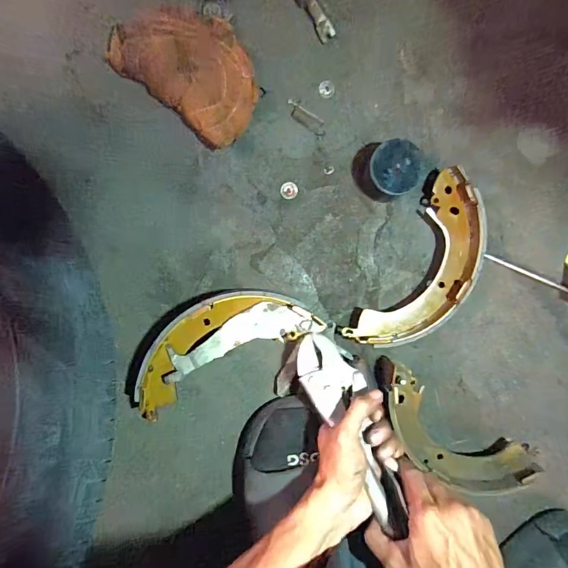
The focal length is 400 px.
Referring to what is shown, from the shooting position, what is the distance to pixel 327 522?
37.3 cm

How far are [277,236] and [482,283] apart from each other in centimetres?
26.7

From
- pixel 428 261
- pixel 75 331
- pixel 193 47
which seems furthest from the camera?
pixel 428 261

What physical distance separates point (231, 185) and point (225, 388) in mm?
250

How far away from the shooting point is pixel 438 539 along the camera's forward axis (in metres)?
0.34

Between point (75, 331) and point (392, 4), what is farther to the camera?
point (392, 4)

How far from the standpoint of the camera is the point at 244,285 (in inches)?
19.13

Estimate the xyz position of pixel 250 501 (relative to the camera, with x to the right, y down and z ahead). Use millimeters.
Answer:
(-37, 241, 438)

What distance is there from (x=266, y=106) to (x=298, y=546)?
46.5 cm

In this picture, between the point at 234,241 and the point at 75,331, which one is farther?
the point at 234,241

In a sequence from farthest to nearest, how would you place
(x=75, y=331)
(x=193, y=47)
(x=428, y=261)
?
(x=428, y=261) → (x=193, y=47) → (x=75, y=331)

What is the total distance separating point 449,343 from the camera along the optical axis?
0.51m

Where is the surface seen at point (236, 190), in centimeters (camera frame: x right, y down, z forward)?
(-5.8, -11.3, 47.7)

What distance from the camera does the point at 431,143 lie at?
49.2 centimetres

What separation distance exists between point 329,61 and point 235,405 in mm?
436

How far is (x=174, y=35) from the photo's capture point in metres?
0.42

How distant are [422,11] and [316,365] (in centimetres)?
44.3

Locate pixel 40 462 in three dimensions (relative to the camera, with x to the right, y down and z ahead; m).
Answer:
(-0.181, 0.133, 0.294)

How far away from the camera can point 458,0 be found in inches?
18.83

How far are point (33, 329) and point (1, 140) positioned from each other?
16.3cm

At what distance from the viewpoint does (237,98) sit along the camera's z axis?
455mm

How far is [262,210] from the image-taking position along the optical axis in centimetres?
48.2
